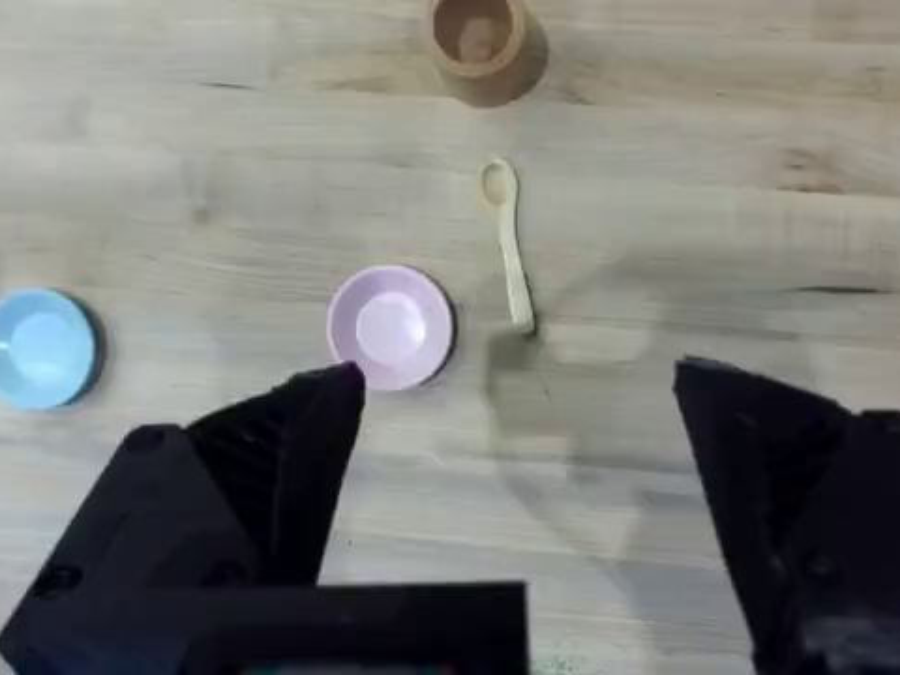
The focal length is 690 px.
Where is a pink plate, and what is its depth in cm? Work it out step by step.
Pixel: (390, 330)
Edges: (329, 328), (452, 328)
Size in the image = 452 − 329 = 123 px
True size ≈ 7.8 cm
Distance from the camera = focal length × true size / size in the image = 690 × 7.8 / 123 = 43.8 cm
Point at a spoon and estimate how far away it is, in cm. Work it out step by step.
Pixel: (499, 179)
Edges: (496, 158), (521, 330)
Size in the image = √((521 − 496)² + (330 − 158)²) = 174 px
True size ≈ 11.0 cm
Distance from the camera = focal length × true size / size in the image = 690 × 11.0 / 174 = 43.6 cm
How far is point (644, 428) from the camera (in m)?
0.430
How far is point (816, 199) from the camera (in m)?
0.417
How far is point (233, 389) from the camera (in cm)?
44.9
